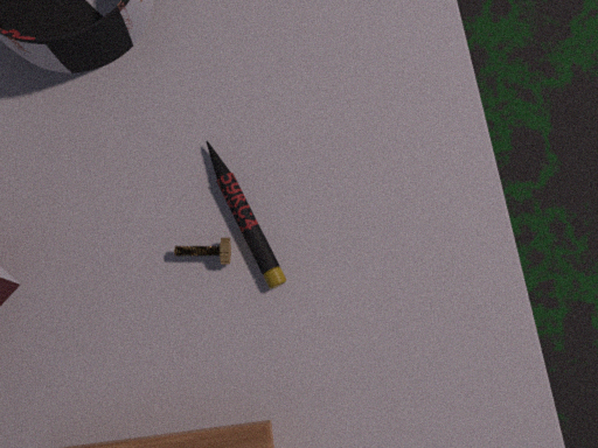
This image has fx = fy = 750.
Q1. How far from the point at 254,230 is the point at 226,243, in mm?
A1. 17

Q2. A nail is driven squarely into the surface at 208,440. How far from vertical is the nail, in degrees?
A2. 1

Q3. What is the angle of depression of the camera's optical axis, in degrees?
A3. 78

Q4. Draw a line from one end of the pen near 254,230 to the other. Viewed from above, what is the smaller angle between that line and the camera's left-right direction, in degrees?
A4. 63

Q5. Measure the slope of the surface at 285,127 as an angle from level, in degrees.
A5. 0

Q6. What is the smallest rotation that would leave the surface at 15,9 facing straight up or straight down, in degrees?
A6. 0

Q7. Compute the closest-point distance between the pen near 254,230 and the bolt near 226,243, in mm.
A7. 7

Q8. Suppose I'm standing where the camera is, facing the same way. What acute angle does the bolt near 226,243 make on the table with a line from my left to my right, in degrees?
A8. 0

